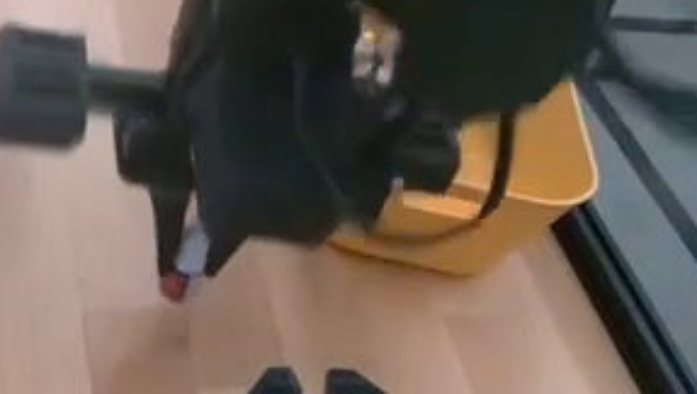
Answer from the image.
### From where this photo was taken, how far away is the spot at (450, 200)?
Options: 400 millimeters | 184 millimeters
400 millimeters

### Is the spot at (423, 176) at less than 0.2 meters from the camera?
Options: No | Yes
No

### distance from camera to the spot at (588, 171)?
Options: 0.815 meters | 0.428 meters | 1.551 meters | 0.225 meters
0.428 meters

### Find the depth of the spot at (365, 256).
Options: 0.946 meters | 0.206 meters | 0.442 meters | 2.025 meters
0.442 meters

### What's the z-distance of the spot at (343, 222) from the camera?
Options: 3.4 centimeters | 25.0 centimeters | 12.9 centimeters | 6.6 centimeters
25.0 centimeters

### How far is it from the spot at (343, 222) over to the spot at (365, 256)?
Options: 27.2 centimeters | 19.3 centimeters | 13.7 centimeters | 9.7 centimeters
19.3 centimeters

